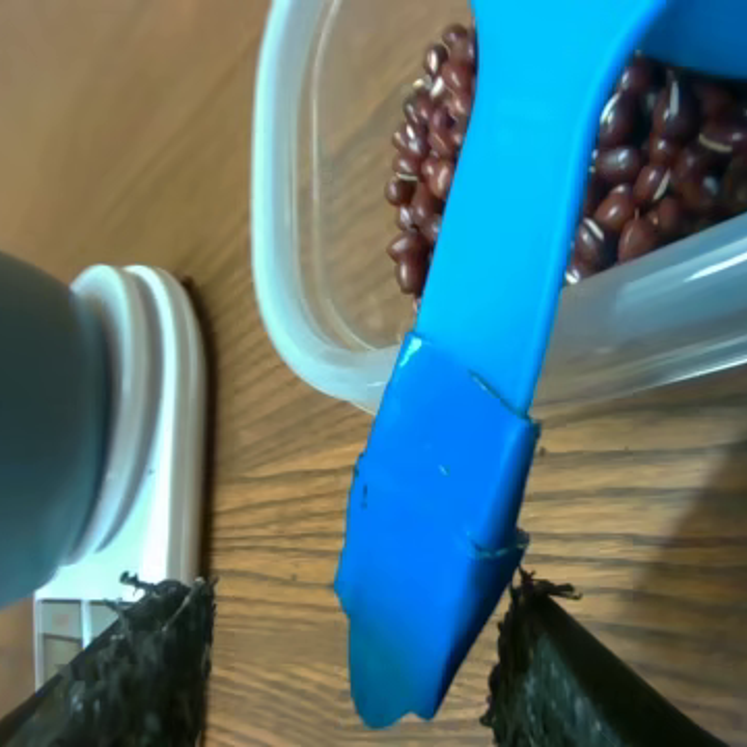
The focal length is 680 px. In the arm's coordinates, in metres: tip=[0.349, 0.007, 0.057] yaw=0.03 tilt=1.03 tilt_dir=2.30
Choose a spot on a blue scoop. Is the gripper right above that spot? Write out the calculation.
Blue scoop: at (434, 540)
Where the gripper would land: (609, 602)
Gap right in the picture ≈ 0.023 m, after correcting for the viewing angle (in raw pixels, the point is left of the landing spot)
Gap up in the picture ≈ 0.009 m
Picture right, in the arm's axes = (cos(yaw), sin(yaw)) = (cos(0.03), sin(0.03)) = (1.000, 0.030)
Picture up, in the arm's axes = (-sin(yaw), cos(yaw)) = (-0.030, 1.000)
Move = gap right × picture right + gap up × picture up = 0.023 × (1.000, 0.030) + 0.009 × (-0.030, 1.000) = (0.023, 0.010) m
Goal = tip + move = (0.349, 0.007) + (0.023, 0.010) = (0.372, 0.017) m
Length of the move = √(0.023² + 0.010²) = 0.025 m
Lined up (within 0.02 m)? 0.025 ≥ 0.02, so no
